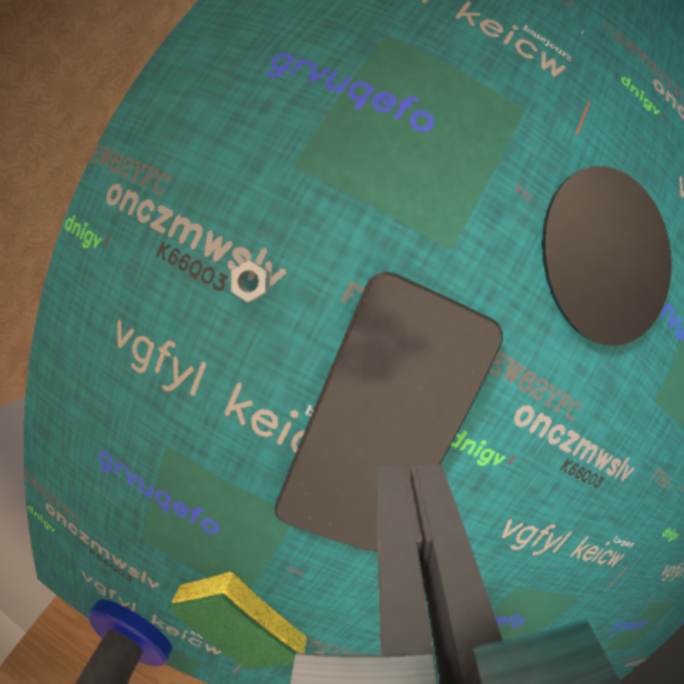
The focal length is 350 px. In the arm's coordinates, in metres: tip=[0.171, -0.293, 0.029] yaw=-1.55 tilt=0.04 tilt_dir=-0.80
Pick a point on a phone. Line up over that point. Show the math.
Phone: pixel (386, 403)
Spot straight below the gripper: (387, 404)
Error right in the image ≈ -0.001 m
Error up in the image ≈ 0.000 m
Image right, in the arm's axes = (cos(yaw), sin(yaw)) = (cos(-1.55), sin(-1.55)) = (0.021, -1.000)
Image up, in the arm's axes = (-sin(yaw), cos(yaw)) = (1.000, 0.021)
Move = error right · image right + error up · image up = -0.001 · (0.021, -1.000) + 0.000 · (1.000, 0.021) = (0.000, 0.001) m
New position = tip + move = (0.171, -0.293) + (0.000, 0.001) = (0.171, -0.292) m
Distance to move = √(0.000² + 0.001²) = 0.001 m
Lined up already (within 0.02 m)? 0.001 < 0.02, so yes
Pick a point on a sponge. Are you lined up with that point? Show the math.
Sponge: pixel (237, 622)
Spot straight below the gripper: (387, 404)
Error right in the image ≈ -0.096 m
Error up in the image ≈ -0.149 m
Image right, in the arm's axes = (cos(yaw), sin(yaw)) = (cos(-1.55), sin(-1.55)) = (0.021, -1.000)
Image up, in the arm's axes = (-sin(yaw), cos(yaw)) = (1.000, 0.021)
Move = error right · image right + error up · image up = -0.096 · (0.021, -1.000) + (-0.149) · (1.000, 0.021) = (-0.151, 0.093) m
New position = tip + move = (0.171, -0.293) + (-0.151, 0.093) = (0.020, -0.200) m
Distance to move = √((-0.151)² + 0.093²) = 0.177 m
Lined up (within 0.02 m)? 0.177 ≥ 0.02, so no
